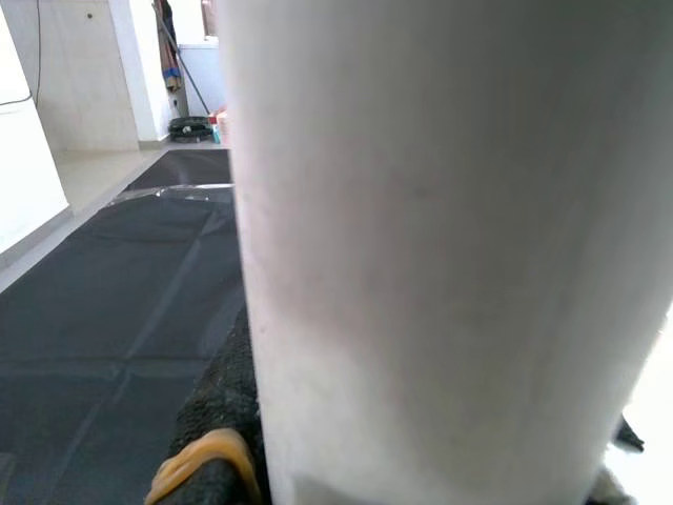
The picture puts pixel (495, 413) at a depth of 5 centimeters.
Comparing how far pixel (118, 485) and pixel (565, 467) are from the camera, the nearer is pixel (565, 467).
Comparing pixel (239, 342) and pixel (45, 478), the smaller distance from the camera belongs to pixel (239, 342).
The distance separating pixel (283, 134) and pixel (565, 467) is roughly 6 centimeters.
